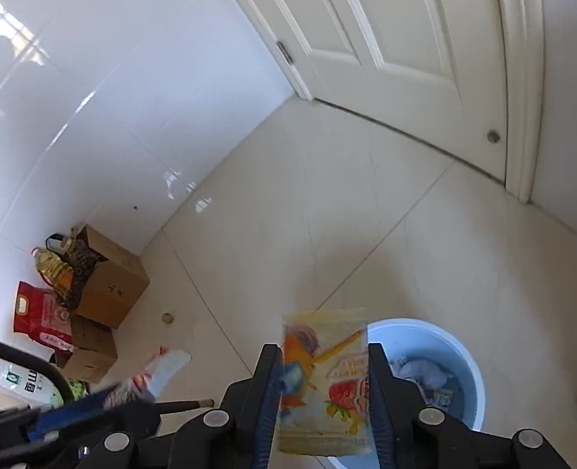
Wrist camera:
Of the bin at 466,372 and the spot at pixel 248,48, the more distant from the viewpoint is the spot at pixel 248,48.
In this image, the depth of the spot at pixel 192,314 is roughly 41 inches.
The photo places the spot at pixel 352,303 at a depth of 32 inches.
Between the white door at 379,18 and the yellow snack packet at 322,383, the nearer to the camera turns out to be the yellow snack packet.
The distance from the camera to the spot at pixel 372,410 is 3 inches.
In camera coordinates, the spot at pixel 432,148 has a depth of 37 inches.
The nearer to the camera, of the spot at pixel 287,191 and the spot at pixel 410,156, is the spot at pixel 410,156.
